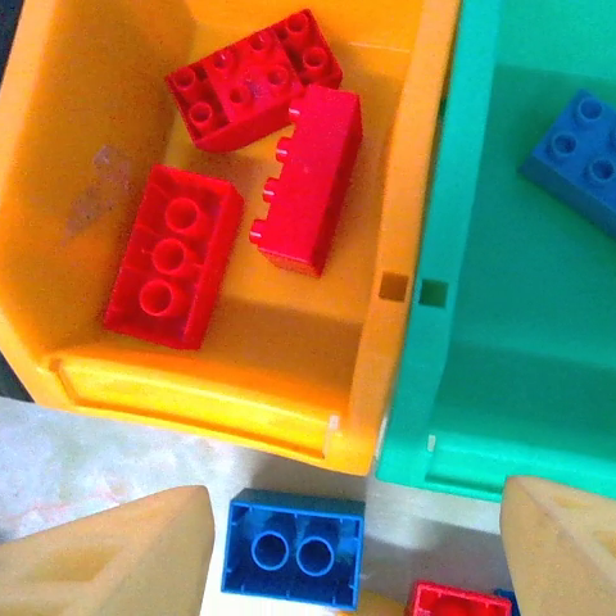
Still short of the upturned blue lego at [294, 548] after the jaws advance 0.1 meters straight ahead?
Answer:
nope
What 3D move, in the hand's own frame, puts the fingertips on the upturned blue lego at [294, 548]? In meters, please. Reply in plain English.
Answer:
Measured from the fingertips in the gripper's own frame, the upturned blue lego at [294, 548] lies 0.020 meters to the left, 0.081 meters down and 0.057 meters forward.
